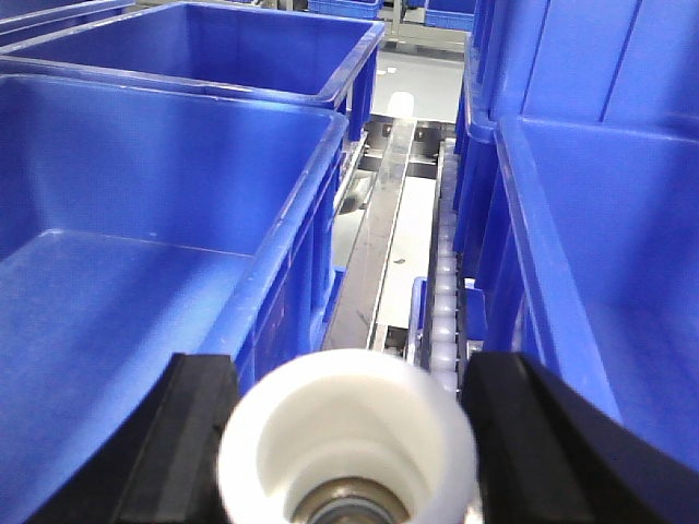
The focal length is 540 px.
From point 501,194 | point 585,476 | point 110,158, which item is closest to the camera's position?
point 585,476

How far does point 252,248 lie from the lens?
1.826 feet

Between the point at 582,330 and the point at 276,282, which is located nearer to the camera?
the point at 582,330

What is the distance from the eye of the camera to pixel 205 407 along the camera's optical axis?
9.3 centimetres

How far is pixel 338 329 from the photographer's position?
480 mm

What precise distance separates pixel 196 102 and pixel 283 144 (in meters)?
0.088

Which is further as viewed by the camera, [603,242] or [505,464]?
[603,242]

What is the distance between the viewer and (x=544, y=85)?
1.569 feet

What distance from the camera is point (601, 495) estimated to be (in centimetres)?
7.0

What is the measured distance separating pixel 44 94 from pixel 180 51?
1.416 feet

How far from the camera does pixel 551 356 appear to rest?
0.234 m

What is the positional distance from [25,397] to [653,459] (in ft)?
1.385

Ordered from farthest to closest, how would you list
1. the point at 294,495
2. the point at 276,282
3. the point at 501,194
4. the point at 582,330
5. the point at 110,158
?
the point at 110,158 > the point at 501,194 > the point at 276,282 > the point at 582,330 > the point at 294,495

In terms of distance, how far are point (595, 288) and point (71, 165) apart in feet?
1.747

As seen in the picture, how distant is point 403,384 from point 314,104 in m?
0.423

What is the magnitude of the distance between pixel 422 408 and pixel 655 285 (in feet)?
1.643

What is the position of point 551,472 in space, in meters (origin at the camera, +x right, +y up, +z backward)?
(0.029, -0.033, -0.078)

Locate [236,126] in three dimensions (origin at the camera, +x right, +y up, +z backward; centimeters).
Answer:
(-10.3, 11.0, -50.1)

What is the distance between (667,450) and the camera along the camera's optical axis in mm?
396

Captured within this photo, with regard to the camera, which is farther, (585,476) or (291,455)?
(291,455)

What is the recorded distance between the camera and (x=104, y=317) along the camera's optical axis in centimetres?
46.5

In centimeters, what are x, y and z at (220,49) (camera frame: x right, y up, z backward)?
(-21.6, 33.1, -91.9)

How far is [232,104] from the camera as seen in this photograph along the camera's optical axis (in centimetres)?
49.3
